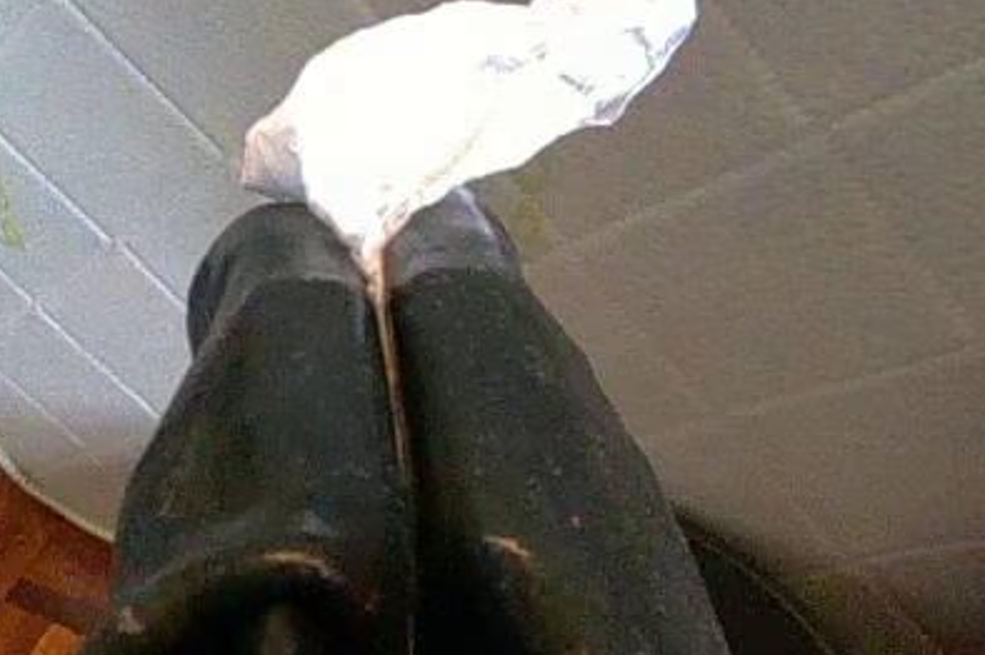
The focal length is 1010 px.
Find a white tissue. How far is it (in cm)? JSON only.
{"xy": [426, 103], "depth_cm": 9.1}
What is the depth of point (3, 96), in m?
0.460
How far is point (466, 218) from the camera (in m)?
0.088
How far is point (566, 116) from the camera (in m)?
0.094
